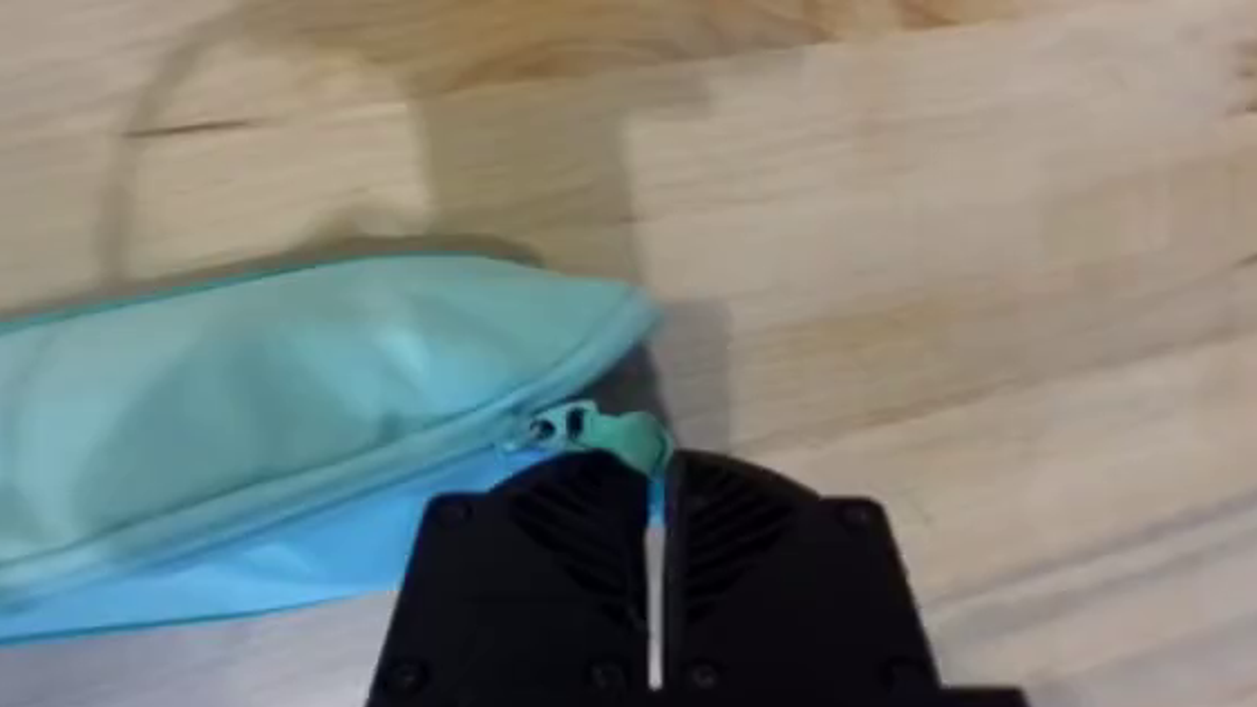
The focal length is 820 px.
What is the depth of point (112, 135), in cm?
21.5
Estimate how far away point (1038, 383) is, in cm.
32.5
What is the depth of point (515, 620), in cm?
14.1
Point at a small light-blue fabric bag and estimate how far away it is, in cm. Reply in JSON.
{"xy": [197, 444], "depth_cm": 19.3}
